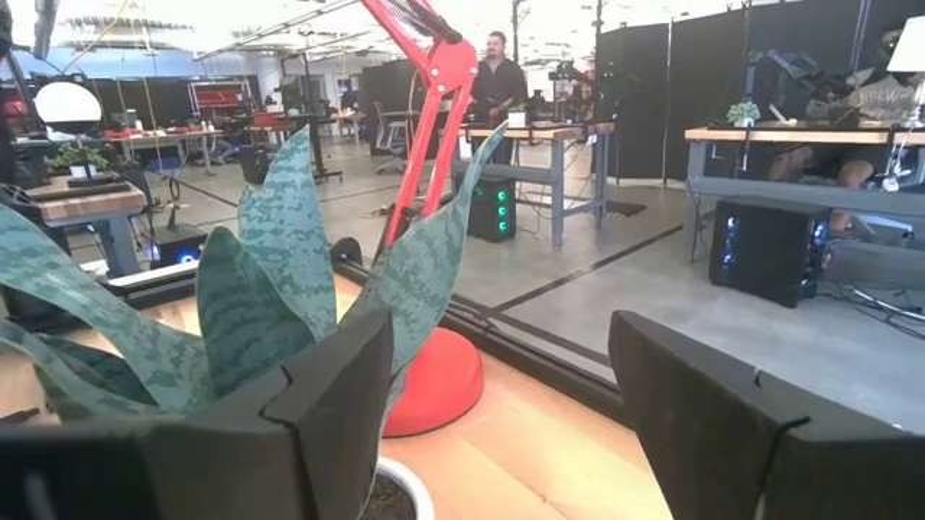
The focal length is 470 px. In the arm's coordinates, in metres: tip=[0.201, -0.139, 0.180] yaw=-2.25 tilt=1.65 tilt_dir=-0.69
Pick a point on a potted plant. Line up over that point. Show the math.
Potted plant: at (152, 387)
Going straight down, the gripper lands: below the picture
Error right in the picture ~ -0.112 m
Error up in the picture ~ 0.034 m
Picture right, in the arm's axes = (cos(yaw), sin(yaw)) = (cos(-2.25), sin(-2.25)) = (-0.628, -0.778)
Picture up, in the arm's axes = (-sin(yaw), cos(yaw)) = (0.778, -0.628)
Move = error right * picture right + error up * picture up = -0.112 * (-0.628, -0.778) + 0.034 * (0.778, -0.628) = (0.097, 0.066) m
Goal = tip + move = (0.201, -0.139) + (0.097, 0.066) = (0.298, -0.073) m
Length of the move = sqrt(0.097**2 + 0.066**2) = 0.117 m
Lined up already (within 0.02 m)? 0.117 >= 0.02, so no
